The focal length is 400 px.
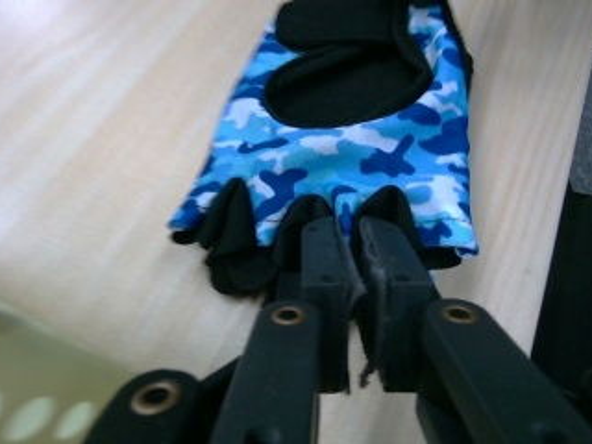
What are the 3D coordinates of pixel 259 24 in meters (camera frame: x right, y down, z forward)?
(-0.018, -0.100, 0.204)

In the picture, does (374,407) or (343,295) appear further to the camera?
(374,407)

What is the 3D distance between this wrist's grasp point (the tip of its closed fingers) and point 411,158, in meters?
0.036

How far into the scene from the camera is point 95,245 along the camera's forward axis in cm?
15.5

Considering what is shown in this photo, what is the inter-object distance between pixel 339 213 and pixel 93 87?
0.159 metres

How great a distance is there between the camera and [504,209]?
0.135m

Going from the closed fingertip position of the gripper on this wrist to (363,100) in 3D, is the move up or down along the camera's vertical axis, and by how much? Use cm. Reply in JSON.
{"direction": "up", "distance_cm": 4.8}

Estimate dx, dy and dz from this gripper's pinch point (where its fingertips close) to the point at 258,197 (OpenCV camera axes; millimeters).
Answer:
(-26, -15, 2)

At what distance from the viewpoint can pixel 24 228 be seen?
0.540ft

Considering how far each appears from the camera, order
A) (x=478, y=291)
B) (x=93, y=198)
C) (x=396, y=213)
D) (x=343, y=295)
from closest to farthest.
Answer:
(x=343, y=295) < (x=396, y=213) < (x=478, y=291) < (x=93, y=198)

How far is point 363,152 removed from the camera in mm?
125

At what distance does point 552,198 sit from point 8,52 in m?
0.276

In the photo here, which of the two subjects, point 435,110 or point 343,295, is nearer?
point 343,295

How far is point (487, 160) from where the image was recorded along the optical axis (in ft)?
0.476

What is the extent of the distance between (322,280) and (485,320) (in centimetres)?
2.9

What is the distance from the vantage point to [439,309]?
0.068 metres

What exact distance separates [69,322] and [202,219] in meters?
0.064

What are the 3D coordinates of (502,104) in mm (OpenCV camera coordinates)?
(83, -47, 156)

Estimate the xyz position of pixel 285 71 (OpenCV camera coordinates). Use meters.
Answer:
(-0.003, -0.053, 0.142)

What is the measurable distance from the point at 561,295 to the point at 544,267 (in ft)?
0.375

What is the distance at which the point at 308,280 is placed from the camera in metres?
0.076

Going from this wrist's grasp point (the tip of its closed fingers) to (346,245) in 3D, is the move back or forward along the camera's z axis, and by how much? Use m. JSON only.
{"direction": "back", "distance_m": 0.018}

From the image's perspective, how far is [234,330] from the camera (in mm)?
130

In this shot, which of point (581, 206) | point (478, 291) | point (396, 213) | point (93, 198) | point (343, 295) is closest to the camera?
point (343, 295)

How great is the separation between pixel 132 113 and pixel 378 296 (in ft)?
0.516

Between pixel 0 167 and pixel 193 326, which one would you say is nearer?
pixel 193 326

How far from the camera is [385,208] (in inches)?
3.92
